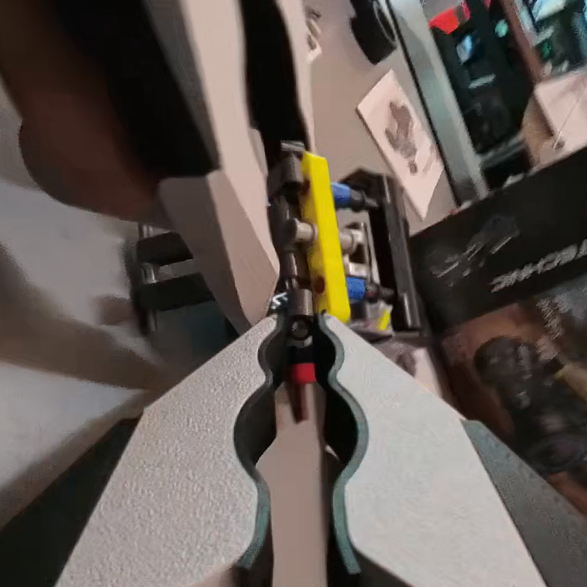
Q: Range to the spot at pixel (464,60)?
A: It's 282 centimeters away.
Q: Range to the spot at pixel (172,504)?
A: It's 7 centimeters away.
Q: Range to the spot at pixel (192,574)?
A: It's 6 centimeters away.
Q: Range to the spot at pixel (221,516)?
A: It's 7 centimeters away.
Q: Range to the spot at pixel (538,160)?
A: It's 50 centimeters away.
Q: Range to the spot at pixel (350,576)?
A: It's 7 centimeters away.
